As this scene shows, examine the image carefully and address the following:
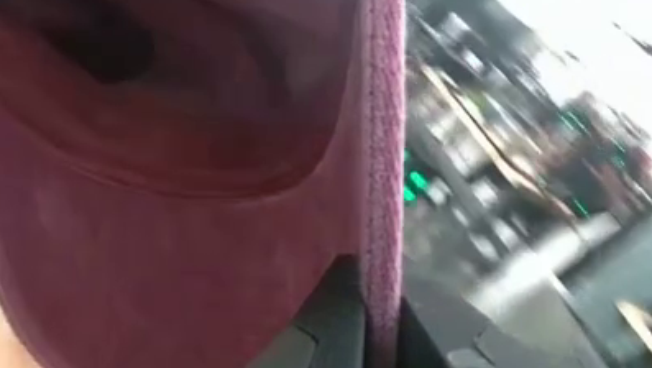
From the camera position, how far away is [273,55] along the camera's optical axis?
178 millimetres

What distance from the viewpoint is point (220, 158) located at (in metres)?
0.175

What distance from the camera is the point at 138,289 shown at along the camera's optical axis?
0.555 feet

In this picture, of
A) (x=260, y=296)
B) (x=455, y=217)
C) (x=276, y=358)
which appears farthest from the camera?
(x=455, y=217)

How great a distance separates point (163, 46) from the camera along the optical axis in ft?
0.597

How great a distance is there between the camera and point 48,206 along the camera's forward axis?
17.1cm

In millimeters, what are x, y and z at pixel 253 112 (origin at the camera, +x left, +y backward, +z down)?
(25, -183, -24)

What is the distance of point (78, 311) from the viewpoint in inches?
6.66

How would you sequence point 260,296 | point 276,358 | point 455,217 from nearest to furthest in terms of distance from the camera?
1. point 276,358
2. point 260,296
3. point 455,217

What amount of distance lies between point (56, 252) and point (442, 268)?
11.831 feet

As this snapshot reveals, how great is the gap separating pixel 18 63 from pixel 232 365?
0.396 ft

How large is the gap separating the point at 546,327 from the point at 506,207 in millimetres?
1001

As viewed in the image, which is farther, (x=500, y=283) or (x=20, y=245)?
(x=500, y=283)

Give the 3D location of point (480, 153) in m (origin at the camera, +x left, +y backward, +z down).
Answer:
(-1.005, -3.521, -0.197)

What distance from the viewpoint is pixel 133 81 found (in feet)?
0.605

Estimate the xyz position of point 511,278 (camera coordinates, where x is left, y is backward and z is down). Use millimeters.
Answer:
(-1305, -3788, 666)

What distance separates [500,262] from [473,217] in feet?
1.513

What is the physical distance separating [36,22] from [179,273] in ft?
0.318

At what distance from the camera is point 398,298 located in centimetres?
8.2

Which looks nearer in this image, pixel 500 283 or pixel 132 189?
pixel 132 189

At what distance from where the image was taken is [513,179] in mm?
3397

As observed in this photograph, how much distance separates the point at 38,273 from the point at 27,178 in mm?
31

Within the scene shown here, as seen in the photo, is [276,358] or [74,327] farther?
[74,327]
